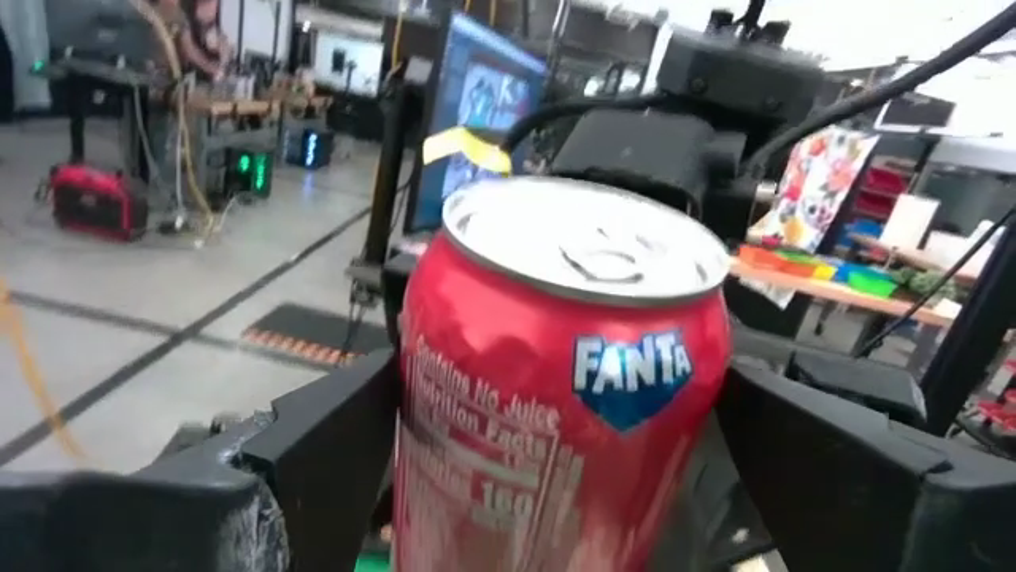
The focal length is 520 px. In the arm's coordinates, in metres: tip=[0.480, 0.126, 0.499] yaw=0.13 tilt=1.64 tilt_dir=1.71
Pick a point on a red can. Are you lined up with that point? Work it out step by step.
Red can: at (565, 334)
Spot straight below the gripper: (559, 380)
Gap right in the picture ≈ -0.006 m
Gap up in the picture ≈ -0.029 m (as if seen from straight overhead; perspective puts the point's pixel above the landing spot)
Picture right, in the arm's axes = (cos(yaw), sin(yaw)) = (cos(0.13), sin(0.13)) = (0.992, 0.130)
Picture up, in the arm's axes = (-sin(yaw), cos(yaw)) = (-0.130, 0.992)
Move = gap right · picture right + gap up · picture up = -0.006 · (0.992, 0.130) + (-0.029) · (-0.130, 0.992) = (-0.002, -0.030) m
New position = tip + move = (0.480, 0.126) + (-0.002, -0.030) = (0.478, 0.096) m
Length of the move = √((-0.002)² + (-0.030)²) = 0.030 m
Lined up (within 0.02 m)? 0.030 ≥ 0.02, so no
